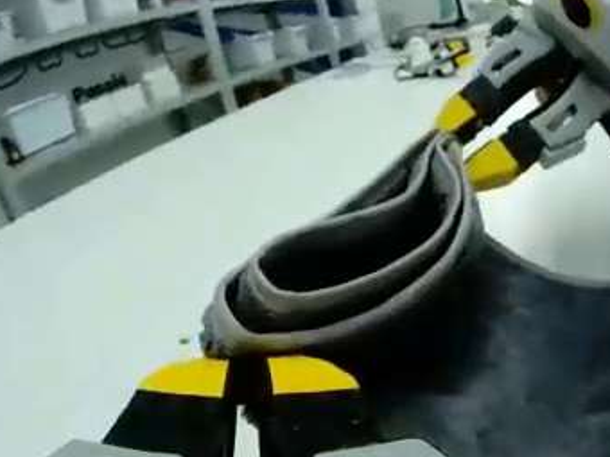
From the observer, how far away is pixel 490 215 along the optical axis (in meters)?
0.350

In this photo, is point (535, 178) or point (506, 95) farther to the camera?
point (535, 178)

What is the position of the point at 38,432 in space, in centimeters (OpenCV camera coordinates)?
(-18.0, 15.7, 19.6)

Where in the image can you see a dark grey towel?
(557, 366)

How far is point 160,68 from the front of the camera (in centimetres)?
227.4

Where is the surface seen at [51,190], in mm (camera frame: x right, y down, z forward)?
(-1624, -212, 2060)

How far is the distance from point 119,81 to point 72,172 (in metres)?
0.765

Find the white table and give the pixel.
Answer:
[72,276]

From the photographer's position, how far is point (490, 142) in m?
0.209

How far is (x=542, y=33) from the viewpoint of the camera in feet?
0.650

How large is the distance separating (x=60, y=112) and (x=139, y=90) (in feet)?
1.891

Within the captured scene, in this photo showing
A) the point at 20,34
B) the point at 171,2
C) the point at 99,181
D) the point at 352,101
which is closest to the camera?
the point at 99,181

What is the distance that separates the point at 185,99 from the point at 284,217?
81.65 inches

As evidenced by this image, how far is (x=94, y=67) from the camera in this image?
2.184 meters

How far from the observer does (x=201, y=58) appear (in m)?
2.891

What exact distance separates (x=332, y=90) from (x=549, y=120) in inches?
36.94

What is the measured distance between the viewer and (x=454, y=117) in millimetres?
226

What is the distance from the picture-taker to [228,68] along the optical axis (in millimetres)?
2973

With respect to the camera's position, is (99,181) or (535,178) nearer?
(535,178)
